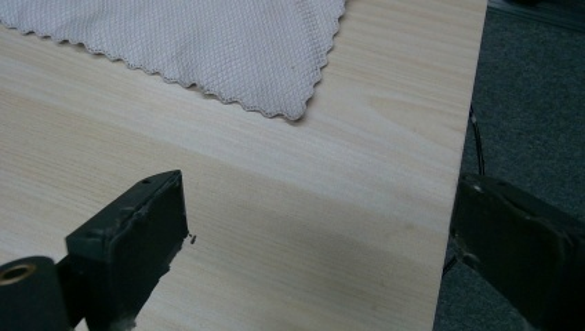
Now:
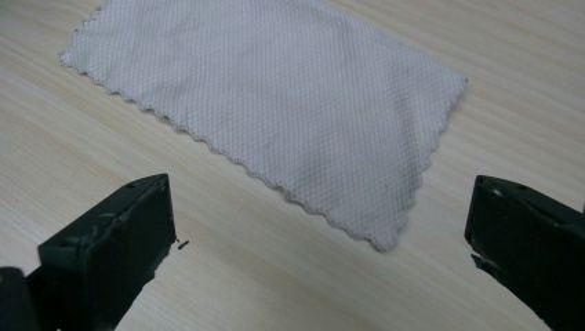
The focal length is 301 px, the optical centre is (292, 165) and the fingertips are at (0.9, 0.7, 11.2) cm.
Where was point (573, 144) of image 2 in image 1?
[464, 11]
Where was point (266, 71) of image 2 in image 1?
out of view
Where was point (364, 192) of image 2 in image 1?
[274, 76]
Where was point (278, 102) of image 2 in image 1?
[188, 17]
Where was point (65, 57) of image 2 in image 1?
out of view
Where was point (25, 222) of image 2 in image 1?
out of view
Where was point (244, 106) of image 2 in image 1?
[156, 25]
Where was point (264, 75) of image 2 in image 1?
out of view
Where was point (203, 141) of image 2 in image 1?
[119, 60]
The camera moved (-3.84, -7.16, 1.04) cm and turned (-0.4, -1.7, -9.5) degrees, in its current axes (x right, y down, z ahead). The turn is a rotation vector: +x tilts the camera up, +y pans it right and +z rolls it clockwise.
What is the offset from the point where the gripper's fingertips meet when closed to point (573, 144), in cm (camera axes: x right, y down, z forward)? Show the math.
Same point in image 1: (464, 11)
Lens distortion: small
Corrected for the turn = (464, 11) rotated by (0.4, 1.7, 9.5) degrees = (501, 37)
Shift in y = 37 - 144 = -107 px
Pixels from centre = 37 - 165 = -128 px
Depth = (focal length × move down - pixels from centre × move ahead) / shift = (301 × (-7.16) - (-128) × 1.04) / (-107) = (-2155.16 - (-133.12)) / (-107) = -2022.04 / (-107) = 18.9 cm
Right of the camera ≈ 17.8 cm
Down from the camera ≈ -1.3 cm
From the fingertips = (right, down, depth) - fingertips = (17.8, -1.3, 18.9) - (0.9, 0.7, 11.2) = (16.9, -2.0, 7.7) cm
Would the fingertips close on that exact spot? no
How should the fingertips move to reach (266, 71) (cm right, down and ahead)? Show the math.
Same point in image 1: out of view, so can't triangulate
Depth by eye ≈ 20.1 cm
Right of the camera = (x - centre x) × depth / focal length = (266 - 292) × 20.1 / 301 = -1.7 cm
Down from the camera = (y - centre y) × depth / focal length = (71 - 165) × 20.1 / 301 = -6.3 cm
From the fingertips = (right, down, depth) - fingertips = (-1.7, -6.3, 20.1) - (0.9, 0.7, 11.2) = (-2.6, -7.0, 8.9) cm
Would the fingertips close on that exact spot? no
